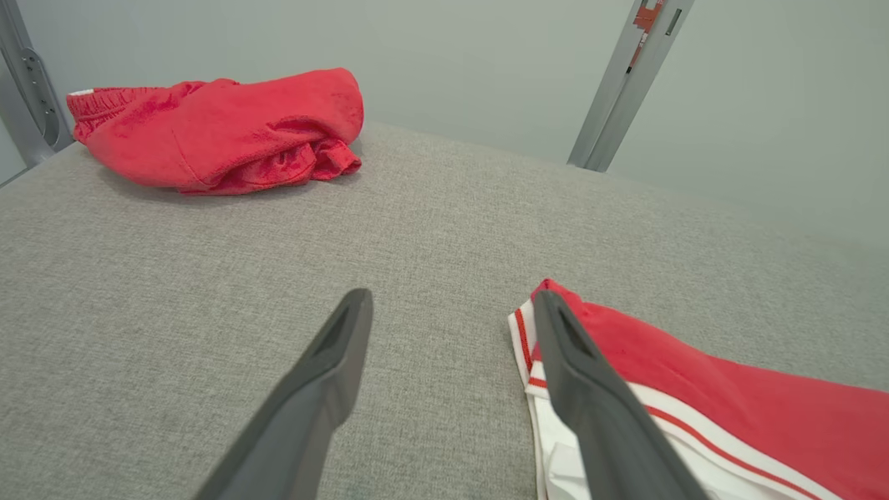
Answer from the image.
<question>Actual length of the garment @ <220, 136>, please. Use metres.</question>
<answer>Around 0.182m, longest side.</answer>
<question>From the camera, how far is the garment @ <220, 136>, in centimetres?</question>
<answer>I'd say 25.6cm.</answer>
